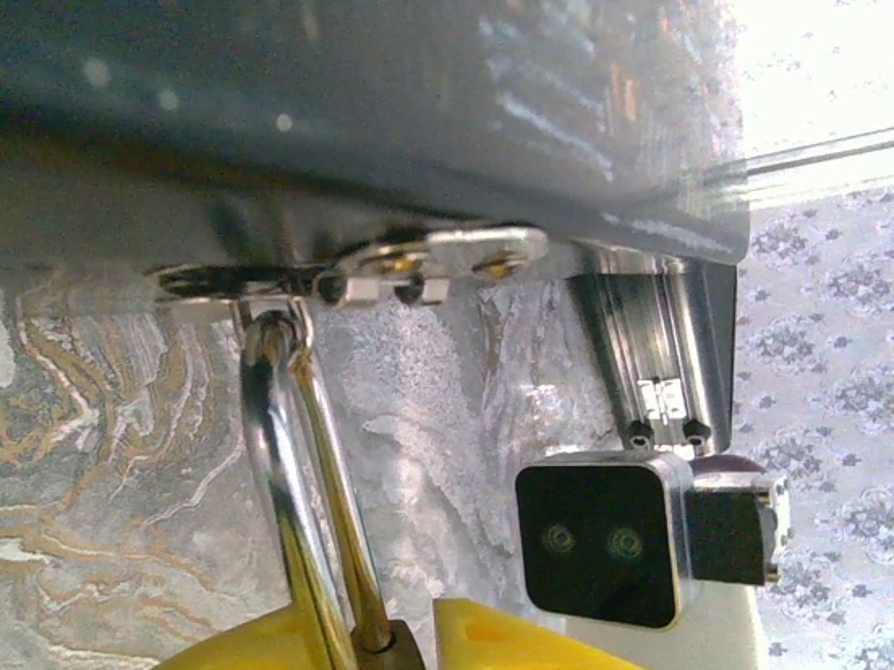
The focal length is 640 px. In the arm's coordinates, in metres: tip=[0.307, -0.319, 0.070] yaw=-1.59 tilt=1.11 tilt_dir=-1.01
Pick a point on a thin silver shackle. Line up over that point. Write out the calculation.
Thin silver shackle: pixel (282, 470)
Going straight down, the gripper lands at: (147, 582)
Error right in the picture: about -0.031 m (measured in the arm's xy plane; from this camera angle, the point appears right of the landing spot)
Error up in the picture: about 0.024 m
Picture right, in the arm's axes = (cos(yaw), sin(yaw)) = (cos(-1.59), sin(-1.59)) = (-0.019, -1.000)
Picture up, in the arm's axes = (-sin(yaw), cos(yaw)) = (1.000, -0.019)
Move = error right * picture right + error up * picture up = -0.031 * (-0.019, -1.000) + 0.024 * (1.000, -0.019) = (0.025, 0.031) m
New position = tip + move = (0.307, -0.319) + (0.025, 0.031) = (0.332, -0.288) m
Length of the move = sqrt(0.025^2 + 0.031^2) = 0.040 m
Lined up before the move (within 0.02 m)? 0.040 >= 0.02, so no
